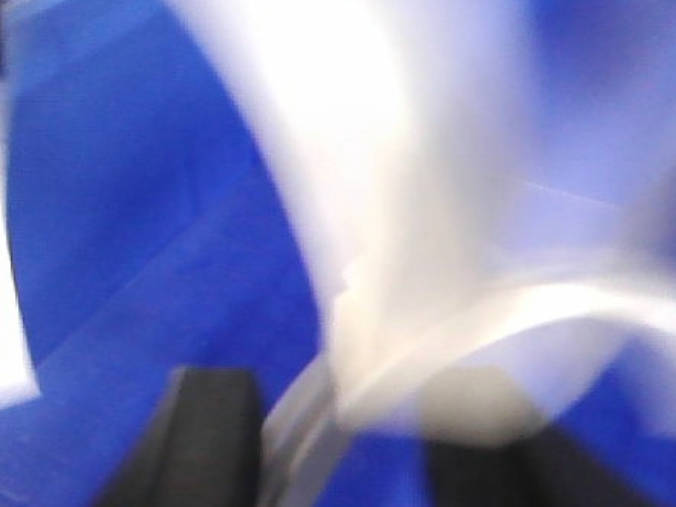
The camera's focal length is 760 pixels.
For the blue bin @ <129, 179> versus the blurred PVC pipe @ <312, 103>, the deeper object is the blue bin.
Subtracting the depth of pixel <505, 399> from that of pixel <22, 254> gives nine inches.
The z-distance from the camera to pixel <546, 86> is seventeen inches.
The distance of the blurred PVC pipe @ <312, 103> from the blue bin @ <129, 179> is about ten inches.
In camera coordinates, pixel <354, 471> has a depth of fourteen inches.
